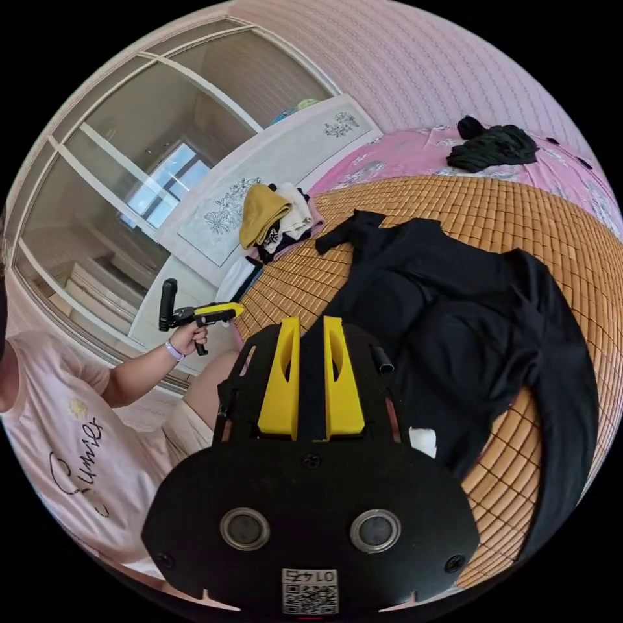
**Question:** How far back from the lens is point column 436, row 253?
A) 305 mm
B) 162 mm
**Answer:** A)

**Question:** Between point column 307, row 413 and point column 316, row 232, which is nearer the lens?
A) point column 307, row 413
B) point column 316, row 232
**Answer:** A)

**Question:** From point column 436, row 253, how far is point column 224, row 300?
A) 511 mm
B) 843 mm
**Answer:** B)

**Question:** Quick one: point column 224, row 300 or point column 418, row 230, which is farther out from the camera?
A) point column 224, row 300
B) point column 418, row 230
**Answer:** A)

**Question:** i need the depth for point column 425, row 317
A) 518 mm
B) 248 mm
**Answer:** B)

**Question:** From where this photo was taken, how far away is point column 372, row 295?
A) 72 mm
B) 121 mm
C) 338 mm
D) 202 mm
**Answer:** C)

